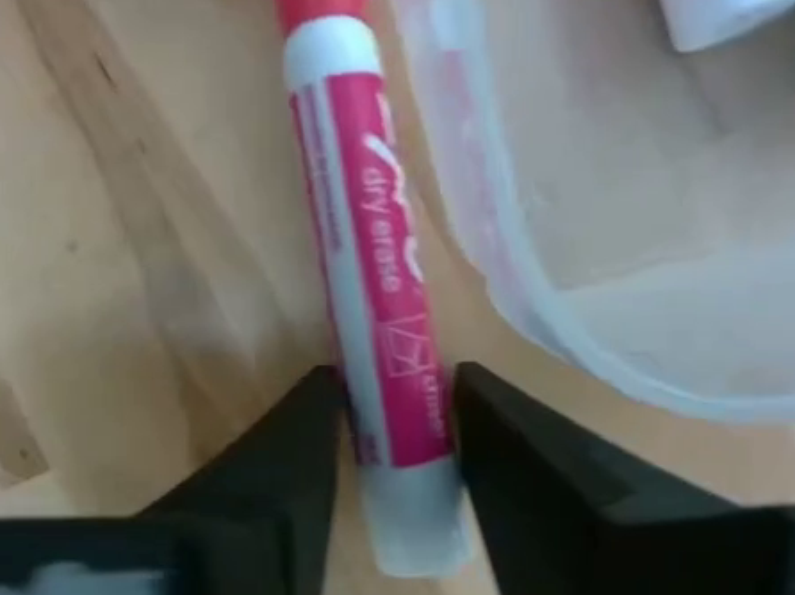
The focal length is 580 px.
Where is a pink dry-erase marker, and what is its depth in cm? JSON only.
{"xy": [332, 63], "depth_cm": 8.9}
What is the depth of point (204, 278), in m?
0.107
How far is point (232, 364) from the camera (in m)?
0.107
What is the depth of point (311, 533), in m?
0.070
